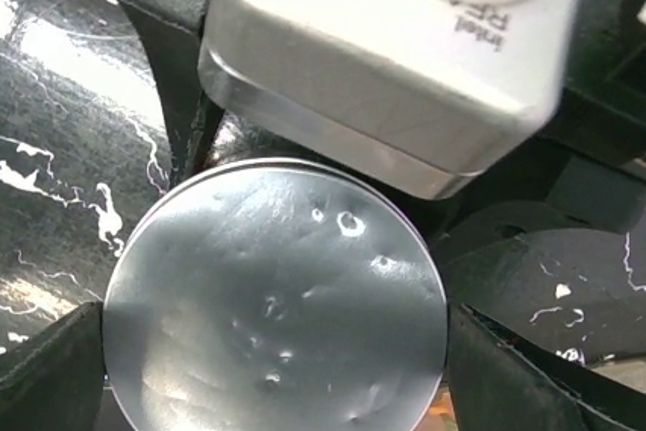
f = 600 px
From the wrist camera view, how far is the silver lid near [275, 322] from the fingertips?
0.9 cm.
